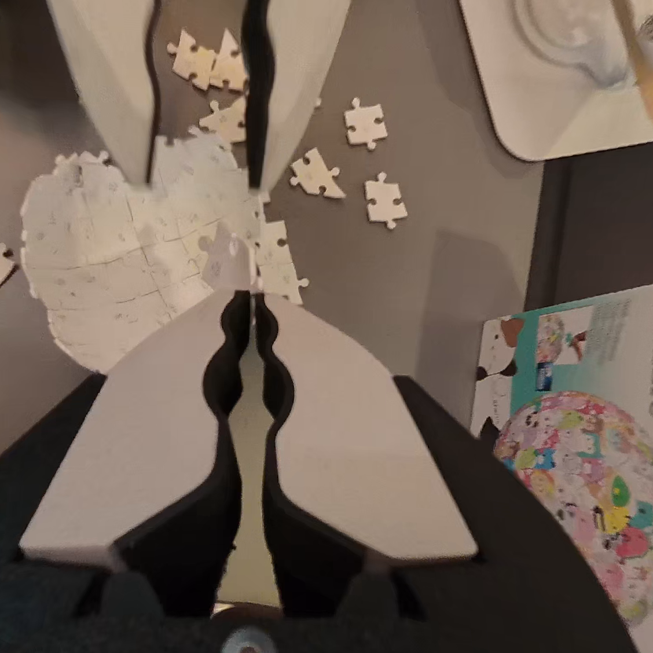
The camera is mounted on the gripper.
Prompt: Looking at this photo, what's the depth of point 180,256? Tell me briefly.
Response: Relative to the camera, point 180,256 sits at a depth of 22.1 centimetres.

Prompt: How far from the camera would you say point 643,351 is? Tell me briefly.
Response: Looking through the camera, point 643,351 is about 24.4 centimetres away.

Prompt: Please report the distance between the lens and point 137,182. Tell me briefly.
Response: Point 137,182 sits 11.9 centimetres from the camera.

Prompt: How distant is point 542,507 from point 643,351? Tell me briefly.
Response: The distance separating point 643,351 and point 542,507 is roughly 20.4 centimetres.

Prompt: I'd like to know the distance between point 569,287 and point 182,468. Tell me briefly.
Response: Taking depth into account, point 569,287 and point 182,468 are 38.2 centimetres apart.

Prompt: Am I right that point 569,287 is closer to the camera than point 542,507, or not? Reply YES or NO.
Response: NO

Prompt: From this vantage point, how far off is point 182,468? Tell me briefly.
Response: The estimated depth of point 182,468 from the camera is 7.1 centimetres.

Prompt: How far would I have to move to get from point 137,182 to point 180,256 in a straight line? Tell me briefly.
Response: The straight-line distance between point 137,182 and point 180,256 is 10.4 centimetres.

